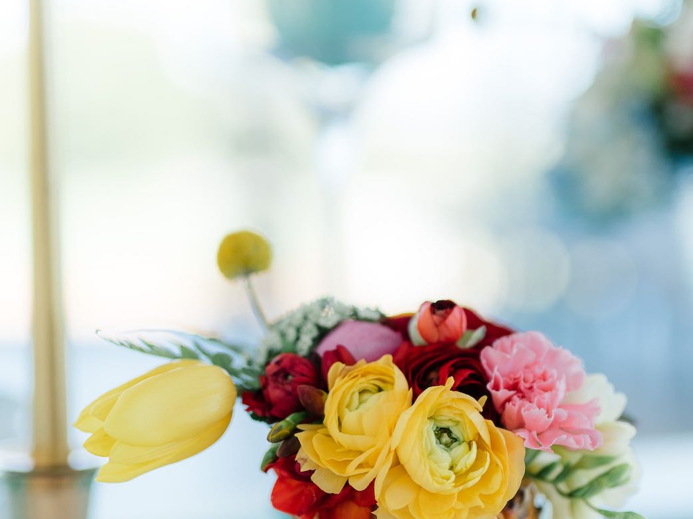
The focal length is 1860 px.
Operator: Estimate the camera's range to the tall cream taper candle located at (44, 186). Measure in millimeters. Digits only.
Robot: 916
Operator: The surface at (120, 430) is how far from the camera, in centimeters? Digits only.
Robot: 74.9
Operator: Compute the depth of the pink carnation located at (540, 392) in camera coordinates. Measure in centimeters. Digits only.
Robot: 74.8
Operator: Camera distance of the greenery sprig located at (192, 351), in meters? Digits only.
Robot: 0.789
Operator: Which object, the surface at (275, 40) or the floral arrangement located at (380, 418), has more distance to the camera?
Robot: surface at (275, 40)
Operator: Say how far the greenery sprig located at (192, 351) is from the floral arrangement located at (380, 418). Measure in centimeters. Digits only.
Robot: 10.2
